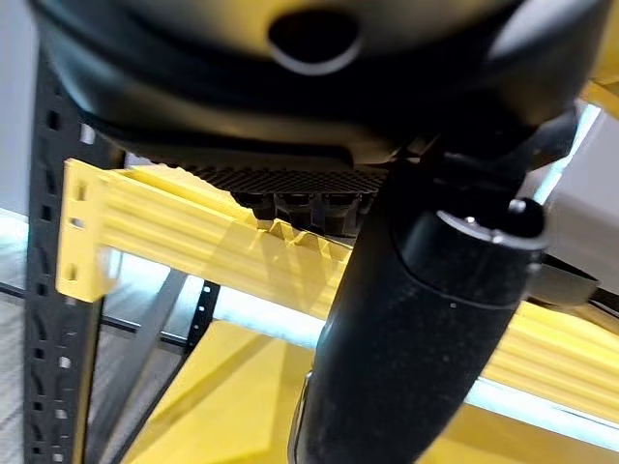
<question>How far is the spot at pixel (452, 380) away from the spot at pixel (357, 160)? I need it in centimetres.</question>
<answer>roughly 5.9 centimetres</answer>
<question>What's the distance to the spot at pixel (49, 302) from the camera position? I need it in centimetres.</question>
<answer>Depth: 22.8 centimetres.</answer>
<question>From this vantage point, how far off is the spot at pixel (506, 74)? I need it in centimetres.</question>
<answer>Around 5.3 centimetres.</answer>
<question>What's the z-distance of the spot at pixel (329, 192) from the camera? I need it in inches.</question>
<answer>It's 3.2 inches away.</answer>
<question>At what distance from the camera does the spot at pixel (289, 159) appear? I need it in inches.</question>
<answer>Looks like 2.6 inches.</answer>
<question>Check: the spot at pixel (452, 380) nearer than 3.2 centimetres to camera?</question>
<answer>No.</answer>
